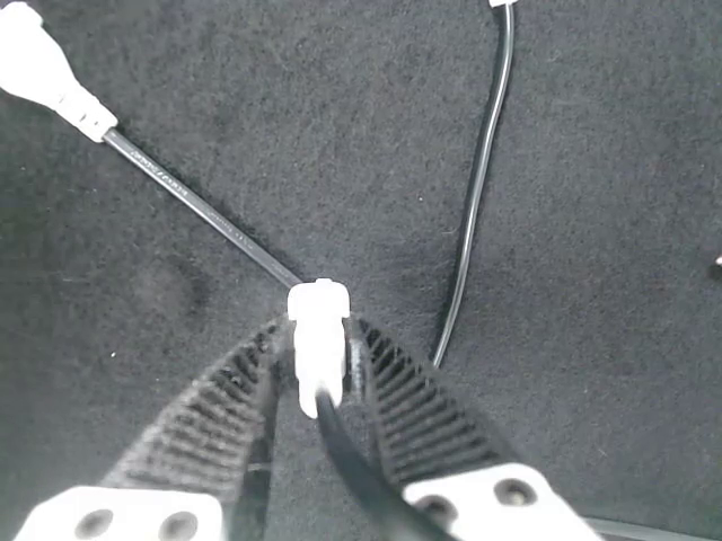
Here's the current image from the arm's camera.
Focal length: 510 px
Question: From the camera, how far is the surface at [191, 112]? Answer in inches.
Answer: 6.2

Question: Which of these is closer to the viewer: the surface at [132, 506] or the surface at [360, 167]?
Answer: surface at [132, 506]

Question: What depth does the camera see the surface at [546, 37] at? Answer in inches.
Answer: 6.3

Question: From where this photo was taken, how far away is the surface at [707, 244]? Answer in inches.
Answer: 6.8

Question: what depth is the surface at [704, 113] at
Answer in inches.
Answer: 6.5

